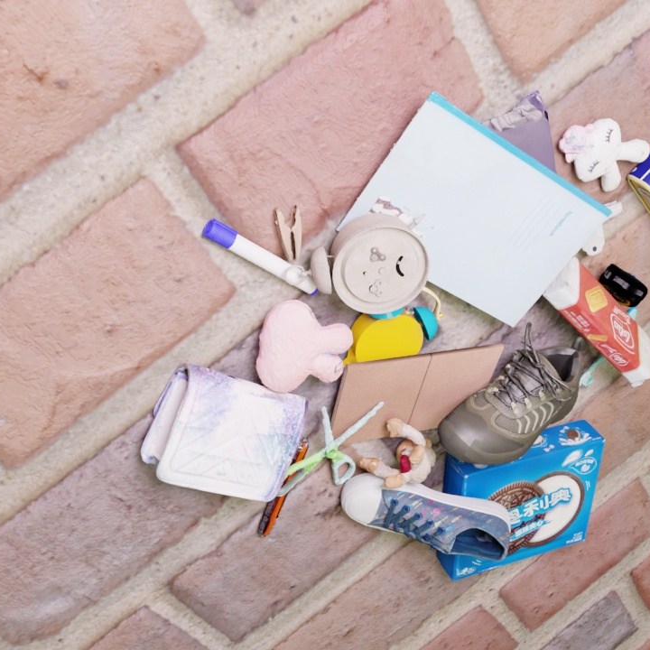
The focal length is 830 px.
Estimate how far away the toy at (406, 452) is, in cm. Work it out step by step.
Endpoints: (385, 424), (435, 461)
Physical span ≈ 7.9 cm
Apparent span = √((435 − 385)² + (461 − 424)²) = 62 px
Distance from the camera = focal length × physical span / apparent span = 830 × 7.9 / 62 = 105.8 cm
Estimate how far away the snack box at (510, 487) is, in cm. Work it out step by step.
Endpoints: (443, 490), (604, 445)
Physical span ≈ 24.3 cm
Apparent span = √((604 − 443)² + (490 − 445)²) = 167 px
Distance from the camera = focal length × physical span / apparent span = 830 × 24.3 / 167 = 120.8 cm
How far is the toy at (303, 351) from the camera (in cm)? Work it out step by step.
Endpoints: (258, 344), (352, 344)
Physical span ≈ 10.4 cm
Apparent span = 352 − 258 = 94 px
Distance from the camera = focal length × physical span / apparent span = 830 × 10.4 / 94 = 91.8 cm
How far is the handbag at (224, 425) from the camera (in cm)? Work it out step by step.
Endpoints: (154, 410), (296, 452)
Physical span ≈ 16.5 cm
Apparent span = √((296 − 154)² + (452 − 410)²) = 148 px
Distance from the camera = focal length × physical span / apparent span = 830 × 16.5 / 148 = 92.5 cm
